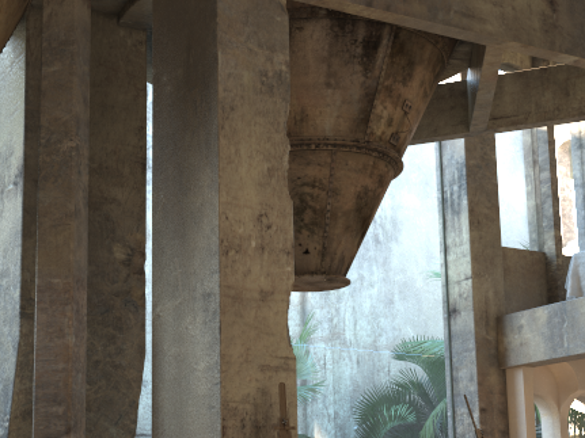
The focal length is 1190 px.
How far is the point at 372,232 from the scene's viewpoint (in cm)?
6146

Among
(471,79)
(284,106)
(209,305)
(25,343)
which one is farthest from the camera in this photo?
(471,79)

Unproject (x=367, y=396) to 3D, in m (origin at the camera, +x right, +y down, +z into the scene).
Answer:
(3.50, 8.43, 56.71)

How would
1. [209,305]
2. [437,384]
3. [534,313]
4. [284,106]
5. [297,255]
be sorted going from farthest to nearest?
[437,384]
[534,313]
[297,255]
[284,106]
[209,305]

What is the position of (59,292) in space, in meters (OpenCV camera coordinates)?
(-1.84, 0.58, 9.28)

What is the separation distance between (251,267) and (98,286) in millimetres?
3581

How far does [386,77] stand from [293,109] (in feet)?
3.20

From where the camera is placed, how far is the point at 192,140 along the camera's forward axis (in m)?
8.99

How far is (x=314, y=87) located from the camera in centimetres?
1181

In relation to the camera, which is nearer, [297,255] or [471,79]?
[297,255]

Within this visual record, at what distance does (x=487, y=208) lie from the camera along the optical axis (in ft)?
56.0

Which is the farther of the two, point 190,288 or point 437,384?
point 437,384

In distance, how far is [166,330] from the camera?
8980 millimetres

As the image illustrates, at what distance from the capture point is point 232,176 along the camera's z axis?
28.3 ft

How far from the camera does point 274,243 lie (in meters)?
8.69

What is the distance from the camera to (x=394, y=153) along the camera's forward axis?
1234cm

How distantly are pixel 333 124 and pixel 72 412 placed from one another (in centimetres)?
429

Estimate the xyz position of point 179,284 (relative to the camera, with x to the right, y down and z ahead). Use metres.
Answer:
(-0.84, 0.49, 8.88)

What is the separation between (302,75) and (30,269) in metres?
3.24

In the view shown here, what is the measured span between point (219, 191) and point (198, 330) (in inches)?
39.5

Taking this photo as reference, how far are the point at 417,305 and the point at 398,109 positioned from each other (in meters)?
50.4

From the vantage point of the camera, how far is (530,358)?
1604cm

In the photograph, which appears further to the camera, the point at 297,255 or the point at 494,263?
the point at 494,263
